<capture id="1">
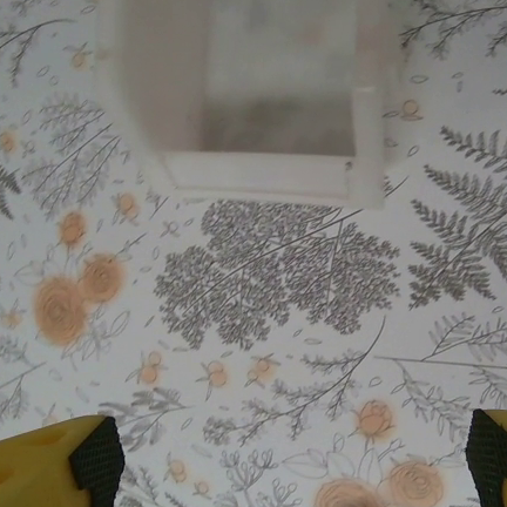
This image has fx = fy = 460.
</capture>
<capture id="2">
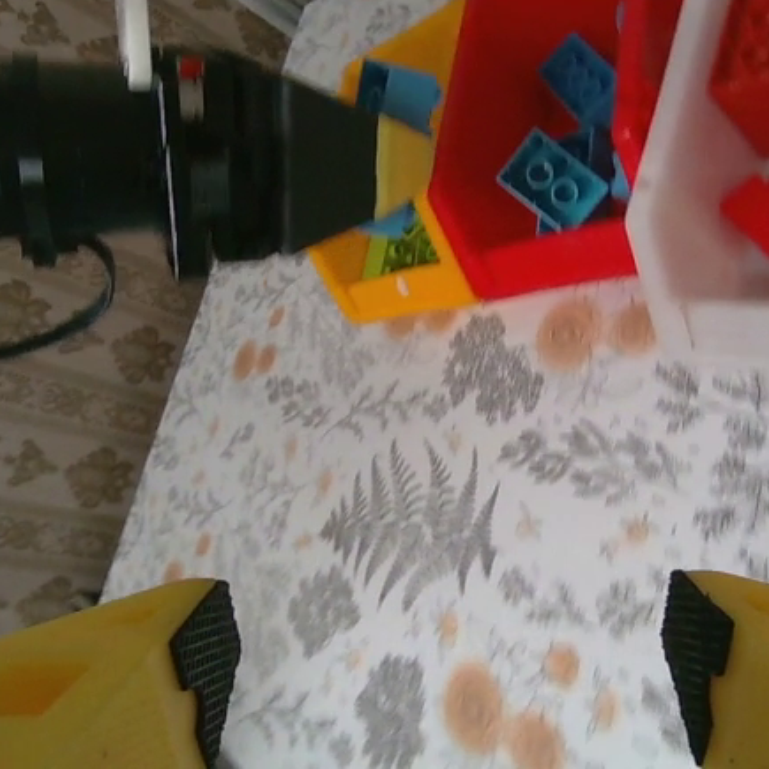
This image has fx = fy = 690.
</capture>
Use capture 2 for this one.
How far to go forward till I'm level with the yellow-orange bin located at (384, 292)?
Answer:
0.34m forward.
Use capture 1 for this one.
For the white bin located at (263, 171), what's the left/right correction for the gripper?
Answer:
It's 0.01m to the left.
